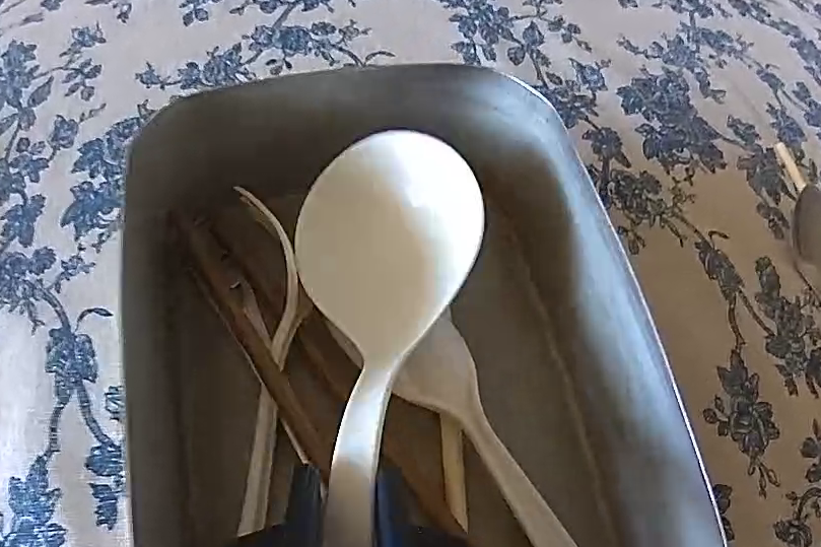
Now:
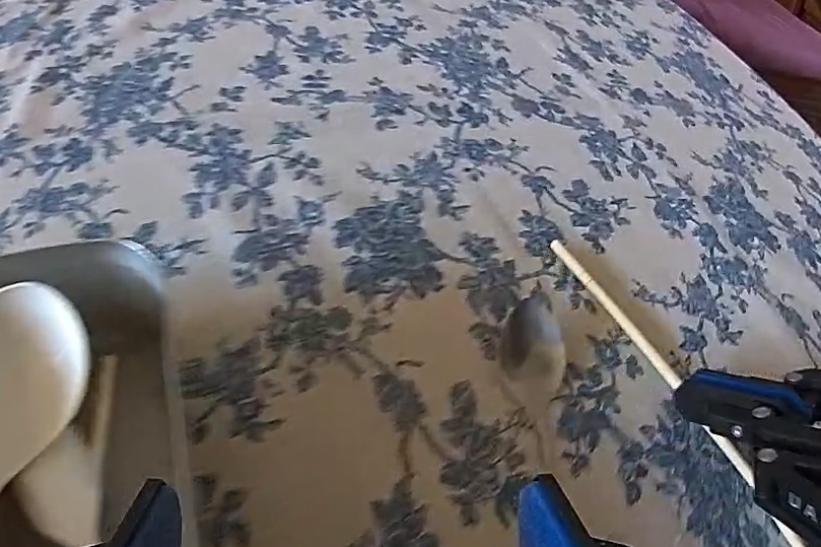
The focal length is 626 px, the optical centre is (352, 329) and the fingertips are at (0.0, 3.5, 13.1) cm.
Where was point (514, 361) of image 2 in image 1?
[803, 242]
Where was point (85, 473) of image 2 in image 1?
[452, 331]
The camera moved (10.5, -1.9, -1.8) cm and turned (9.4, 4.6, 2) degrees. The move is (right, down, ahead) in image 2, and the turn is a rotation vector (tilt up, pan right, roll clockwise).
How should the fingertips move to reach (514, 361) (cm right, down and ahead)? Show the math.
Match in image 1: (803, 242)
Lens distortion: too large to triangulate
Depth by eye ≈ 25.3 cm
Right of the camera ≈ 6.7 cm
Down from the camera ≈ 1.3 cm
From the fingertips = (right, down, depth) - fingertips = (6.7, 1.3, 25.3) - (0.0, 3.5, 13.1) = (6.7, -2.2, 12.2) cm
Would closing now pinch that exact spot? no
